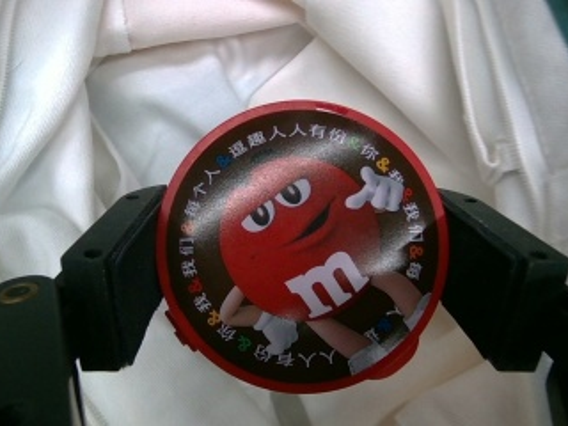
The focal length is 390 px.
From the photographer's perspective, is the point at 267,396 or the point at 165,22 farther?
the point at 165,22

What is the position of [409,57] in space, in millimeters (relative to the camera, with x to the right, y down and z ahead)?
(57, -71, 178)

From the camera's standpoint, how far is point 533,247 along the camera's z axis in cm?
7.6

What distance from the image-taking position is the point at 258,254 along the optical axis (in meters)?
0.087

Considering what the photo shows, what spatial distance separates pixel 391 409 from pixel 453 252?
111 mm

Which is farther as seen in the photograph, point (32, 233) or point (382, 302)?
point (32, 233)

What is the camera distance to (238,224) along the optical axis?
0.088 meters

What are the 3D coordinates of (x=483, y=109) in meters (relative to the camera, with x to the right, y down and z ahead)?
(0.079, -0.041, 0.154)

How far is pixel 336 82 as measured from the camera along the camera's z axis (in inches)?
8.04

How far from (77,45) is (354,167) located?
0.140 m

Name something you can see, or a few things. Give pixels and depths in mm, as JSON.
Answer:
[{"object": "tote bag", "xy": [29, 134], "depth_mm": 149}]

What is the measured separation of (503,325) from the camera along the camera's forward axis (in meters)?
0.076

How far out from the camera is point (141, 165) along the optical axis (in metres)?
0.202

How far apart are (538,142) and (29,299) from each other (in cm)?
15.8

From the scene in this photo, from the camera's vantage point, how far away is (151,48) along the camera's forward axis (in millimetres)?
202

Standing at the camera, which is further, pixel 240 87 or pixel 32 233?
pixel 240 87

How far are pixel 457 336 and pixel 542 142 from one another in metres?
0.104

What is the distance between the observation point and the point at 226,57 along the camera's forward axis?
0.681 feet
